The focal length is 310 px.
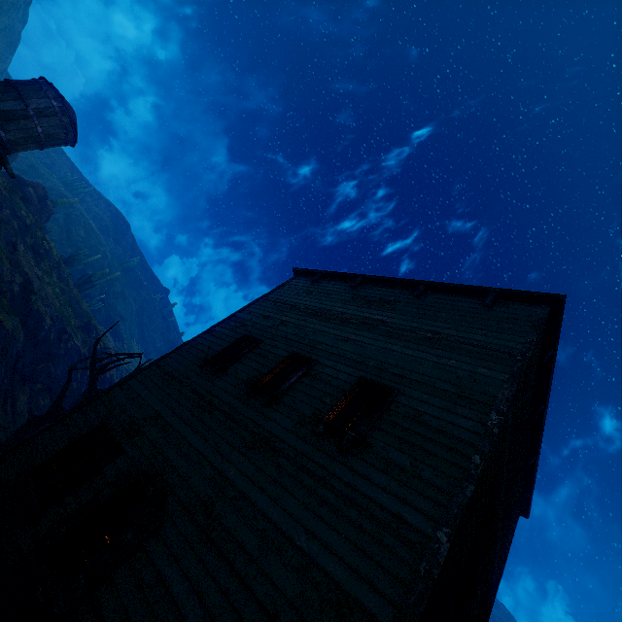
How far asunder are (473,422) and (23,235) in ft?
107

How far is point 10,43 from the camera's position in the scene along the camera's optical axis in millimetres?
64750

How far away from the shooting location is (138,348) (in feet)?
224

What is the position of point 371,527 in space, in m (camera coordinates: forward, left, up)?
(3.86, -0.75, -2.69)

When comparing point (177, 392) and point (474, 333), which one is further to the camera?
point (177, 392)

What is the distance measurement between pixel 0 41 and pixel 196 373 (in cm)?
9788

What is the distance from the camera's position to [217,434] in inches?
229

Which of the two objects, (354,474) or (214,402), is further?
(214,402)

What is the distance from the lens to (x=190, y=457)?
217 inches

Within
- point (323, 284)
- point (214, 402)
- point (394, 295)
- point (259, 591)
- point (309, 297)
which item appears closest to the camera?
point (259, 591)

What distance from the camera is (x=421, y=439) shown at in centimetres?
477

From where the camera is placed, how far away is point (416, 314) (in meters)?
7.87

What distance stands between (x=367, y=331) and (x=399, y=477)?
3811 mm

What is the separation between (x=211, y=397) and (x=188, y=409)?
20.6 inches

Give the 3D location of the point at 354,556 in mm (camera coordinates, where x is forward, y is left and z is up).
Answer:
(3641, -506, -2873)

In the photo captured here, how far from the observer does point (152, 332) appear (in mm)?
78062

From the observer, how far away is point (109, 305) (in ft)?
179

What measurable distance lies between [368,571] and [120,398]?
669 centimetres

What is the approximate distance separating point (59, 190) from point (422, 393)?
243 feet

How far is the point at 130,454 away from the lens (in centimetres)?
587

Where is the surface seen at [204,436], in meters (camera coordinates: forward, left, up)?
(5.83, 1.99, -2.36)

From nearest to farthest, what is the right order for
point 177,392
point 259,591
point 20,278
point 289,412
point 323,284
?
point 259,591
point 289,412
point 177,392
point 323,284
point 20,278
